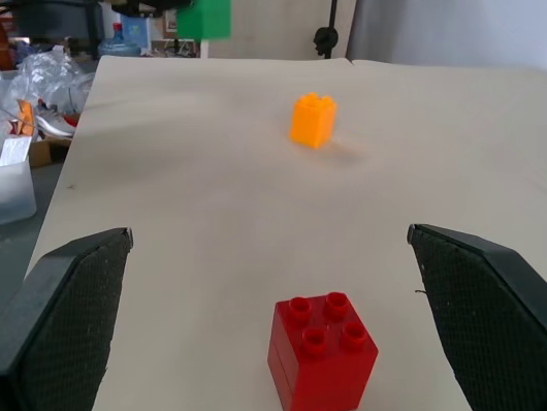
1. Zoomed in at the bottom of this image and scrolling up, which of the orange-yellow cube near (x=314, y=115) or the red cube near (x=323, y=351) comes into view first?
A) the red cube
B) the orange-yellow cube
A) the red cube
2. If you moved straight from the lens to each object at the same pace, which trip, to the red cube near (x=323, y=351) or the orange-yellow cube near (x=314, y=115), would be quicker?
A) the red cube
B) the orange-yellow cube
A) the red cube
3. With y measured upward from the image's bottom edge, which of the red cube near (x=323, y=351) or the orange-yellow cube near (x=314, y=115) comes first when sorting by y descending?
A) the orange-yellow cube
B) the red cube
A) the orange-yellow cube
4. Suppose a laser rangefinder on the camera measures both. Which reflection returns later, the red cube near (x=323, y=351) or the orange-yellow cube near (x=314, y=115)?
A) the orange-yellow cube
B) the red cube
A) the orange-yellow cube
